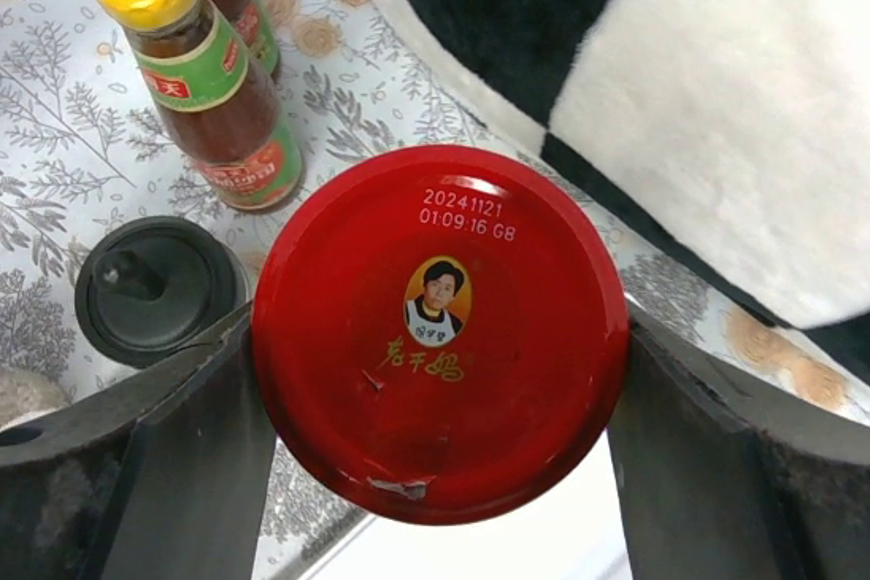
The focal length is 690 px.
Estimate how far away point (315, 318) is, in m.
0.117
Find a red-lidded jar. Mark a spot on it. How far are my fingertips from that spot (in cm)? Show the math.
Where the fingertips would meet: pixel (442, 307), depth: about 14.9 cm
Red-lidded jar: pixel (442, 302), depth: about 11.6 cm
Forward = object depth - fingertip depth = 11.6 - 14.9 = -3.3 cm
Right of the fingertips: about 0.0 cm
Down from the fingertips: about -0.5 cm
Straight-line distance = sqrt(forward^2 + right^2 + down^2) = sqrt((-3.3)^2 + 0.0^2 + (-0.5)^2) = 3.3 cm
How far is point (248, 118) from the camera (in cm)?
29.5
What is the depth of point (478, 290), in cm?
11.6
